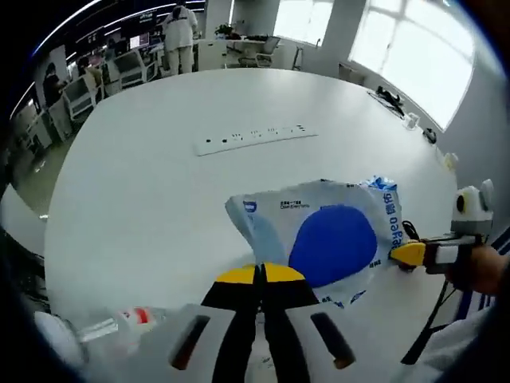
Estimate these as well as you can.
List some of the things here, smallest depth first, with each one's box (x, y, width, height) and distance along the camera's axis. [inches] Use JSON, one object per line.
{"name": "white power strip", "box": [194, 124, 123, 32], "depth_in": 12.5}
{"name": "office chair", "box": [239, 36, 41, 32], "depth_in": 86.8}

